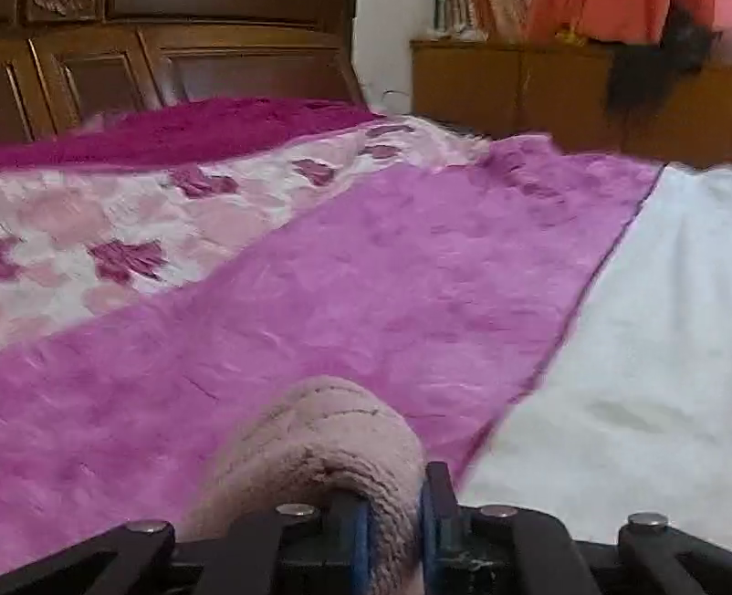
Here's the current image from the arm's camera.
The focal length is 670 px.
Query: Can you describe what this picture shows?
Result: A gripper holds a fold of soft, pinkish fabric over a bed with purple, white and floral coverings, with a dark wooden headboard and wooden cabinets behind.
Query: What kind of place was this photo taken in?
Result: It was taken in a bedroom, over a bed spread with blankets.
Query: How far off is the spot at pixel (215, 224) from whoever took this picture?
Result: around 81.4 centimetres
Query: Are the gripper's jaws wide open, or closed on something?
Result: Closed on some pinkish fabric
